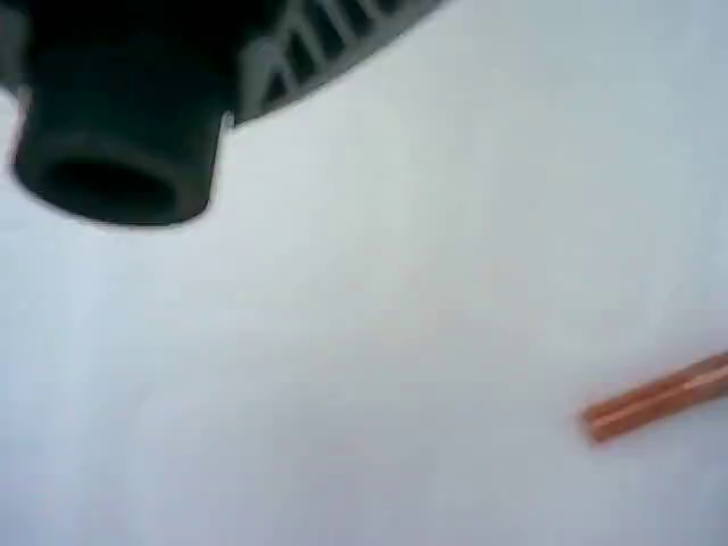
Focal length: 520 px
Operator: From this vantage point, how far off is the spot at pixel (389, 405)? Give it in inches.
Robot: It's roughly 10.1 in from the lens.
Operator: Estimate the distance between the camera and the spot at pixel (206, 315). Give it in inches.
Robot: About 10.5 in.
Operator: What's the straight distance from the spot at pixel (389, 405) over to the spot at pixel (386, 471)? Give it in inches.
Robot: Looks like 1.2 in.
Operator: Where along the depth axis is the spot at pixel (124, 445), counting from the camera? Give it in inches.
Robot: About 10.3 in.
